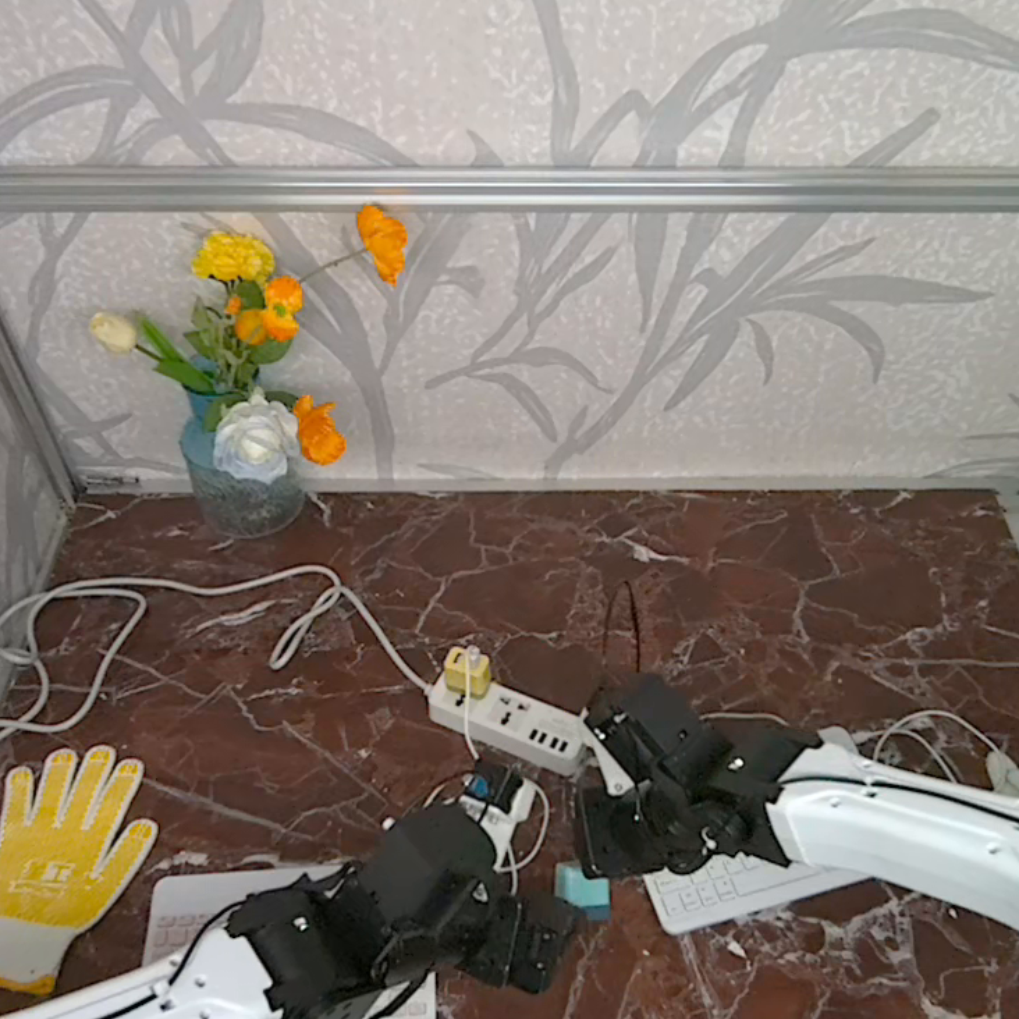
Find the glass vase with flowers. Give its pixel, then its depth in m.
(247, 447), 0.901 m
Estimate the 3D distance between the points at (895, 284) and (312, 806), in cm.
79.3
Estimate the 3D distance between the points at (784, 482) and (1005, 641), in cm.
31.8
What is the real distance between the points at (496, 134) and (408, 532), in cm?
44.7
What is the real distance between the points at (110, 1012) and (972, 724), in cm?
83.3
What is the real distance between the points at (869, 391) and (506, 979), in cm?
80.2
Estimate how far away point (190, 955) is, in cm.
55.1
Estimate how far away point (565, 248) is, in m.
1.04
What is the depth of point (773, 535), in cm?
119.3
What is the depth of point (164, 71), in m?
0.90
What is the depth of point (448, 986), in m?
0.86
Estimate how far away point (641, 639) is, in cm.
109.2
